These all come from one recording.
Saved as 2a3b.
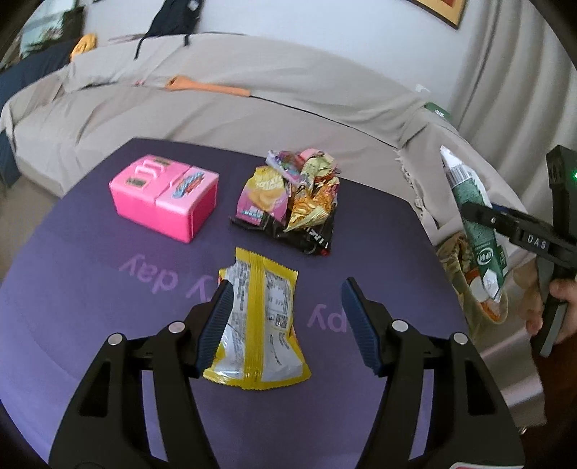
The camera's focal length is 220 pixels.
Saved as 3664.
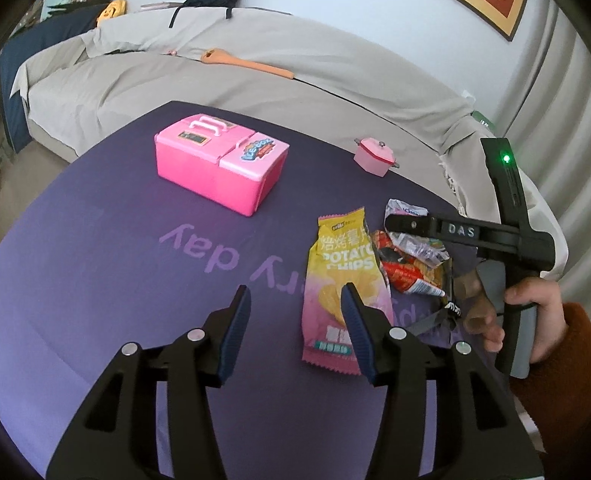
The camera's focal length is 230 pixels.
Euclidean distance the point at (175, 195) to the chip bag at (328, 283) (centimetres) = 15
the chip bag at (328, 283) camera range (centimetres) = 16
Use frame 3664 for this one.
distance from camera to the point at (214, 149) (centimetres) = 17
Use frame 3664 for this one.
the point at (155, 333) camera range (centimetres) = 11
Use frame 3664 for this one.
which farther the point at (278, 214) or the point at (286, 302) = point at (278, 214)
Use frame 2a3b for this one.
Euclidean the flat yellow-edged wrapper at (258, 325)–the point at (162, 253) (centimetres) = 12
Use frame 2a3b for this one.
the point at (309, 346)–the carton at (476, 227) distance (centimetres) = 20
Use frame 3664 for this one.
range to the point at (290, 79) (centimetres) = 71
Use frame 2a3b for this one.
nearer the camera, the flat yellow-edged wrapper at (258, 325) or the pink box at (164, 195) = flat yellow-edged wrapper
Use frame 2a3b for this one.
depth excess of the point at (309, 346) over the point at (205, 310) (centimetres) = 8
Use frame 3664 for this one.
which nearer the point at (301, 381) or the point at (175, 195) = point at (301, 381)
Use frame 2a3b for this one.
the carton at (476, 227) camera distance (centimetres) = 16
